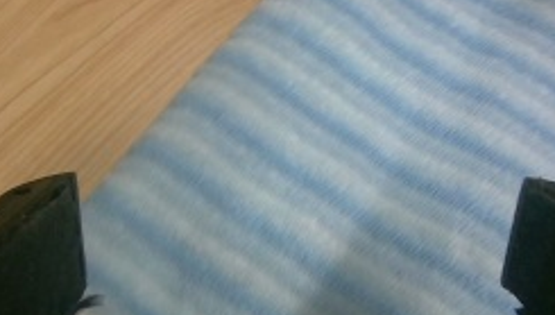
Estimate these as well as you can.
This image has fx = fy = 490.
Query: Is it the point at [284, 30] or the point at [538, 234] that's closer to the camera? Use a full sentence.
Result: Weighing the point at [284, 30] against the point at [538, 234] for camera distance, the nearer is the point at [538, 234].
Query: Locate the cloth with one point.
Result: [427, 196]
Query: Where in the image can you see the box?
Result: I'd need a view that shows the box, and this one doesn't.
